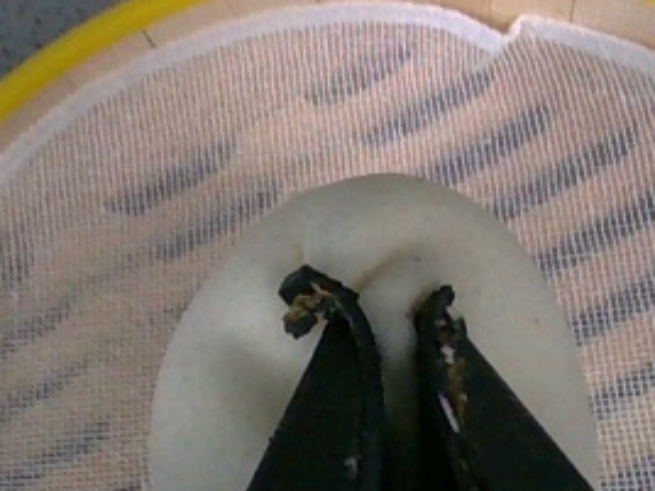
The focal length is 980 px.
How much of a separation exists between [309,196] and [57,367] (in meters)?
0.113

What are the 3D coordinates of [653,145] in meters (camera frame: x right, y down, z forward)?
(0.065, -0.020, 0.197)

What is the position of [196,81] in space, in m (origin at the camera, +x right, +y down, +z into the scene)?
(-0.028, -0.035, 0.203)

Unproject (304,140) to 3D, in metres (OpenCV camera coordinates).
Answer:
(-0.005, -0.023, 0.210)

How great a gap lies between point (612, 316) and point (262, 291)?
0.354 ft

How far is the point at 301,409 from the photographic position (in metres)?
0.083

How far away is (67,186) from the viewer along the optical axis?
8.03 inches

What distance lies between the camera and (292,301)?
0.332 feet

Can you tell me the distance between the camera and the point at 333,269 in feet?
0.333

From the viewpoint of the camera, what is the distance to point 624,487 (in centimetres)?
18.3

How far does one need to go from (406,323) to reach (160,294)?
0.393 feet

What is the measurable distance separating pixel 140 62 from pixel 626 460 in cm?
12.0

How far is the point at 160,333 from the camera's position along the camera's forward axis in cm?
20.3

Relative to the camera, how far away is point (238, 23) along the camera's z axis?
0.196 meters

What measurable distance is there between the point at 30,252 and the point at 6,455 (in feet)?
0.135

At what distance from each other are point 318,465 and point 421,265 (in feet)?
0.100

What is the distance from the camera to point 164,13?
189 mm

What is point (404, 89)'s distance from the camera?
209 mm
